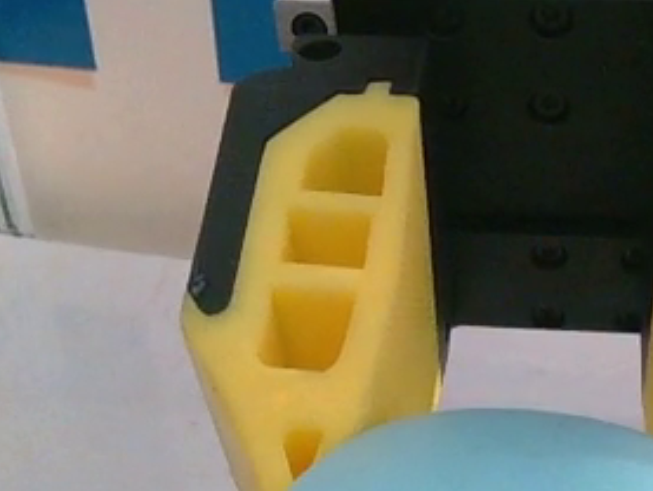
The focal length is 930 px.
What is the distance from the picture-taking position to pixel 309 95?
0.130m

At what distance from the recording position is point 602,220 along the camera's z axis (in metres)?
0.151

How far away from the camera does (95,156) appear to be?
0.874 meters

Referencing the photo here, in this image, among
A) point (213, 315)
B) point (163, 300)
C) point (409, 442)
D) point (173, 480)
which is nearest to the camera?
point (409, 442)

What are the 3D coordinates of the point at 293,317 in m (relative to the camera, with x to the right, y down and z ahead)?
(-0.004, 0.009, 0.114)

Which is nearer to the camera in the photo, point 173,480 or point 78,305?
point 173,480

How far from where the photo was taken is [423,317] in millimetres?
133

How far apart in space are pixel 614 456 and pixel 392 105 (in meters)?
0.058

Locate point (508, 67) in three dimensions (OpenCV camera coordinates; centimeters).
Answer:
(2.7, -2.7, 13.8)

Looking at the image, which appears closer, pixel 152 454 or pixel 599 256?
pixel 599 256

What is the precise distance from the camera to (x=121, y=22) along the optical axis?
2.625ft

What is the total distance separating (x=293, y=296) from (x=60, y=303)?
0.663 m

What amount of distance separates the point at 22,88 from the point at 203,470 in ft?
1.455

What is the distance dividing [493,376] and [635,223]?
1.603 ft

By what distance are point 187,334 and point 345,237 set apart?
0.89 inches

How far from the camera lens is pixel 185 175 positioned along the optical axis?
2.793 ft

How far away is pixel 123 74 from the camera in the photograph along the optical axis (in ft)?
2.701

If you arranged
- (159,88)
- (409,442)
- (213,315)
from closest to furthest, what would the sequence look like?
(409,442) → (213,315) → (159,88)

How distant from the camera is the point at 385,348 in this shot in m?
0.109

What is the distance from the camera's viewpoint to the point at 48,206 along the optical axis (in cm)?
92.1

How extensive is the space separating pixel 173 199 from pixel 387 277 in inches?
30.36

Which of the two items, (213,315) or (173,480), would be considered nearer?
(213,315)

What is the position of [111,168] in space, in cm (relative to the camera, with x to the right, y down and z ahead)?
(-18.8, -6.8, 87.5)
